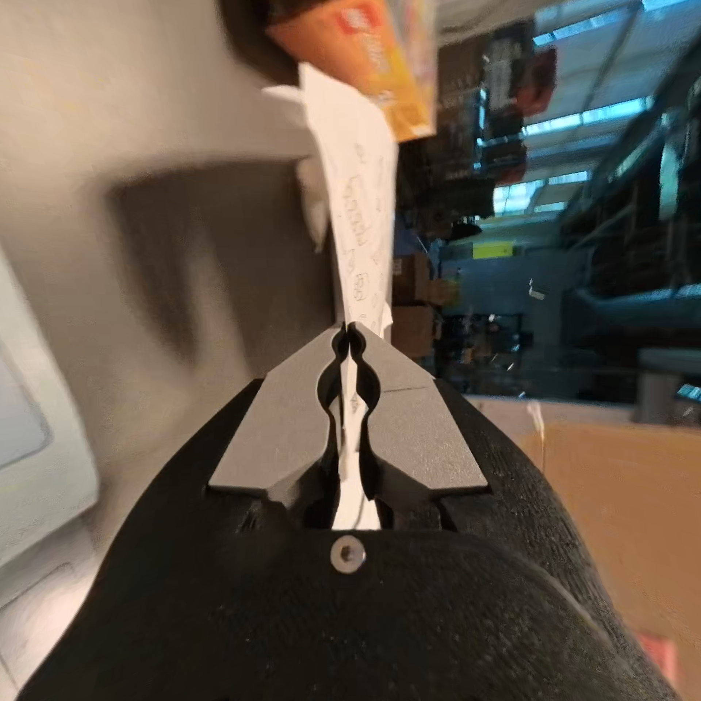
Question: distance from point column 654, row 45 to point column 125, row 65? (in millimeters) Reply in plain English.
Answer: The direct distance between point column 654, row 45 and point column 125, row 65 works out to 5334 millimeters.

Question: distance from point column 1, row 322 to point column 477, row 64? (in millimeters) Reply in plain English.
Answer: The direct distance between point column 1, row 322 and point column 477, row 64 works out to 3849 millimeters.

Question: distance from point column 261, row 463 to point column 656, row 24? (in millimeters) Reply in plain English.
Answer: The direct distance between point column 261, row 463 and point column 656, row 24 works out to 5146 millimeters.

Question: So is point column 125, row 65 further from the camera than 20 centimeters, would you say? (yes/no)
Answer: no

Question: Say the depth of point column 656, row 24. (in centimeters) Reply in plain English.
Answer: Point column 656, row 24 lies at roughly 283.4 centimeters from the camera.

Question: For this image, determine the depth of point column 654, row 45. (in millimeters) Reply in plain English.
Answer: Point column 654, row 45 is at a depth of 3046 millimeters.

